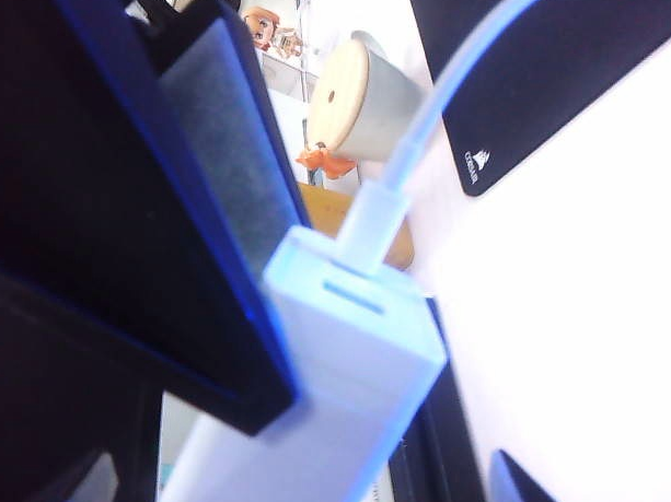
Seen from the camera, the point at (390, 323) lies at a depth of 7.7 cm.
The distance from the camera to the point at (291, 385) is 7.3 cm.
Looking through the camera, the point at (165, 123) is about 6.8 cm away.
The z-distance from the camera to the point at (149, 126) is 6.3 cm.
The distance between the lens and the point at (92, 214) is 6.2 cm.
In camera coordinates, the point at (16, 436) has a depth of 30.6 cm.
